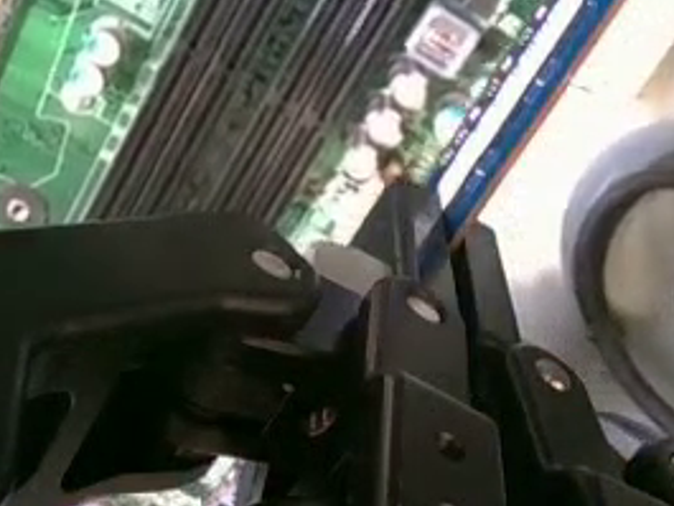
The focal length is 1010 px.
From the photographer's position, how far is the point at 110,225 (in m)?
0.10

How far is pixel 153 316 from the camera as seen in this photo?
0.09 m

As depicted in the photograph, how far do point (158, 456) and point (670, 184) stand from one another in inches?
6.22

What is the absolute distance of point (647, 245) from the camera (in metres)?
0.24

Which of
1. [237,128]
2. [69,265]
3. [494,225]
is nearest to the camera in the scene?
[69,265]

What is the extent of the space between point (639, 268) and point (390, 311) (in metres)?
0.14

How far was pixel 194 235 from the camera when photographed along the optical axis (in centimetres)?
10.9

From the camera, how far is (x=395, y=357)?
0.11 meters

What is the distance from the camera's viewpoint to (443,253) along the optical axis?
0.14 meters

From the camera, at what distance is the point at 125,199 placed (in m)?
0.22

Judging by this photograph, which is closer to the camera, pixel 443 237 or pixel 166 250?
pixel 166 250

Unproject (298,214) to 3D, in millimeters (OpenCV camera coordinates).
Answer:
(-8, -8, 218)

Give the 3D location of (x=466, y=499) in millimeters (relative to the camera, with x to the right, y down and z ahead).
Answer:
(11, 21, 85)

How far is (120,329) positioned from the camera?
91mm

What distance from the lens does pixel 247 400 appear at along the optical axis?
0.11 meters

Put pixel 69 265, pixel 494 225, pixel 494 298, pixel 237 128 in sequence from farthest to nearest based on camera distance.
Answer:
pixel 494 225
pixel 237 128
pixel 494 298
pixel 69 265

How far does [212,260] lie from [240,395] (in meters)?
0.01

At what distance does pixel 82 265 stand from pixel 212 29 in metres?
0.12

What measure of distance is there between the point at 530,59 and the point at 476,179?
0.02 m

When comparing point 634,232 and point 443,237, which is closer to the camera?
point 443,237

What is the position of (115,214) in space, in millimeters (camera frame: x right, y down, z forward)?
(-47, -8, 218)

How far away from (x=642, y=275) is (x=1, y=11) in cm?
15.6

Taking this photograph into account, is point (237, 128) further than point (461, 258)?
Yes
